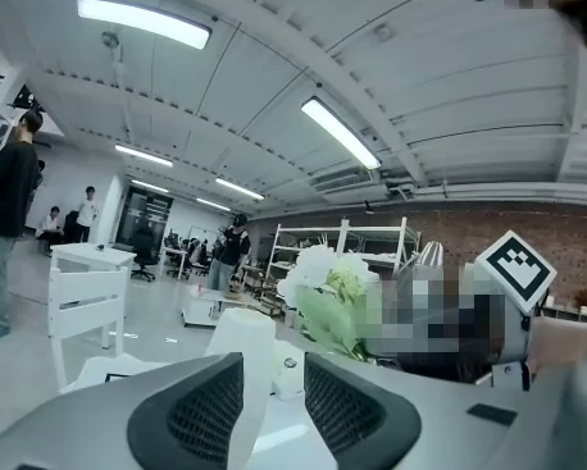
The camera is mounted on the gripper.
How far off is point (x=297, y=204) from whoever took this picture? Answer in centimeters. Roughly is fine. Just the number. 500
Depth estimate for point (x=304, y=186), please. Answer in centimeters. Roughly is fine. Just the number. 428
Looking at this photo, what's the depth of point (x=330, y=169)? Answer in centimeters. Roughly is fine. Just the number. 341
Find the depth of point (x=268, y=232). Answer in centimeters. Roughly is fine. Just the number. 533
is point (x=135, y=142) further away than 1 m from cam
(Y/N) Y.
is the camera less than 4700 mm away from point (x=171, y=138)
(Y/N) Y.
